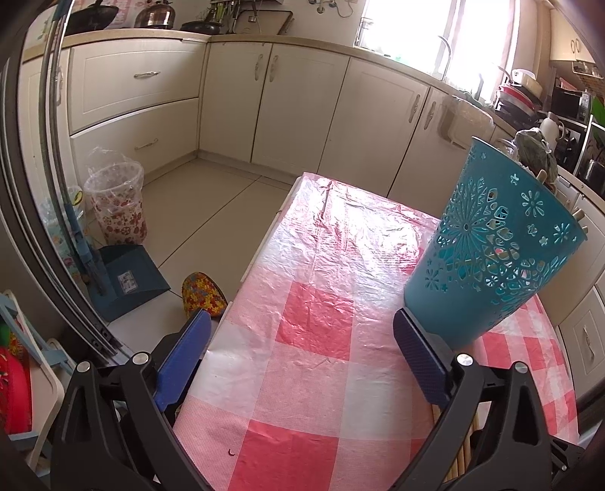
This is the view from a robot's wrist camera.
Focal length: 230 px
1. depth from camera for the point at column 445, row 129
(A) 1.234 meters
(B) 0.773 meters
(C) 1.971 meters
B
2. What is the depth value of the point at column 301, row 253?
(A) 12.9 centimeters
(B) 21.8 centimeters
B
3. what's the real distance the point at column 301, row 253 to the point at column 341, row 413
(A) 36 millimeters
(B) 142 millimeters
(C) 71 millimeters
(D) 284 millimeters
B
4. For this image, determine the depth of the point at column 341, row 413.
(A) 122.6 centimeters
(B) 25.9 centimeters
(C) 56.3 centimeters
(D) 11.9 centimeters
D
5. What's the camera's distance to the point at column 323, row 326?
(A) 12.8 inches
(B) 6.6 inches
B
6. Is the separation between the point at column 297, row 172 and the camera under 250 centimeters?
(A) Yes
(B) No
A
